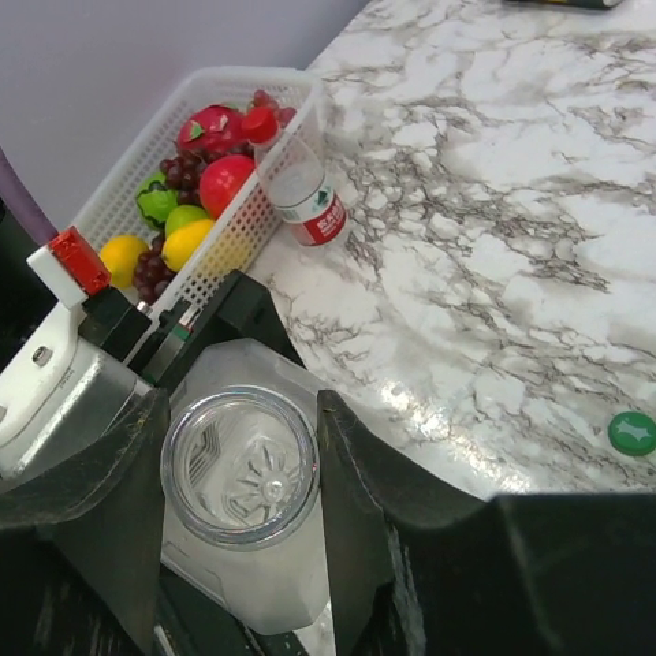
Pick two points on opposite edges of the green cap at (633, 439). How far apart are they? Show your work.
True span ≈ 3.0 cm
Edge pixels: (633, 412), (633, 455)
Span in the image = 455 - 412 = 43 px
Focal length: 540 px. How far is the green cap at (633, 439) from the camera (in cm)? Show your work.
Depth = focal length · true span / span in the image = 540 · 3.0 / 43 = 37.7 cm
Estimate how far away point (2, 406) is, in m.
0.148
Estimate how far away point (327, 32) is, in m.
0.836
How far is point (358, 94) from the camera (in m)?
0.709
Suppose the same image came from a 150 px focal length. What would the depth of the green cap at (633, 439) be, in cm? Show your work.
Depth = focal length · true span / span in the image = 150 · 3.0 / 43 = 10.5 cm
